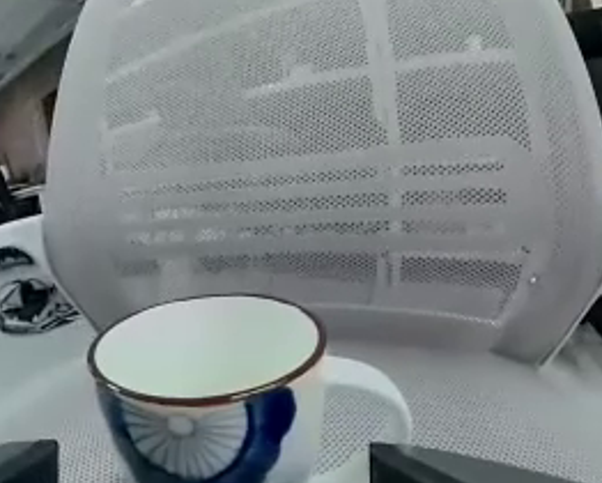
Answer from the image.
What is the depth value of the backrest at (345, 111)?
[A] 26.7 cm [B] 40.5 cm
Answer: [A] 26.7 cm
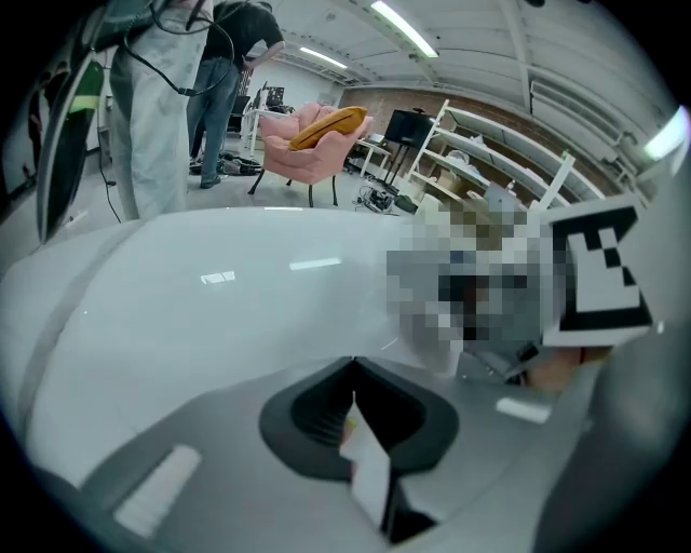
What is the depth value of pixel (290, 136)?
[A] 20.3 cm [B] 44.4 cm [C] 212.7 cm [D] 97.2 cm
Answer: [D] 97.2 cm
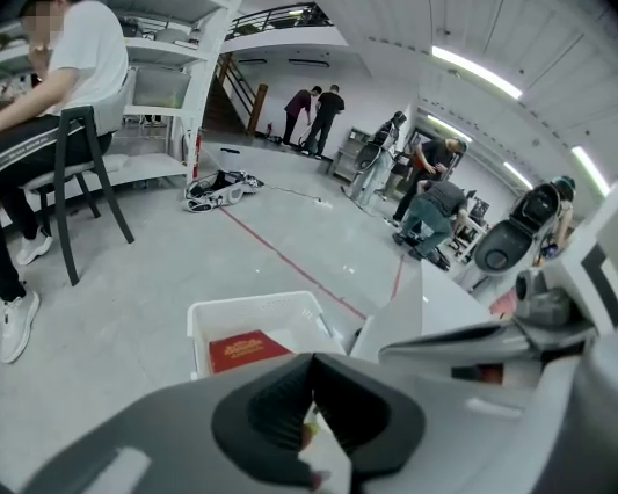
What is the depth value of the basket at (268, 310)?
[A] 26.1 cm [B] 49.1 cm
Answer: [B] 49.1 cm
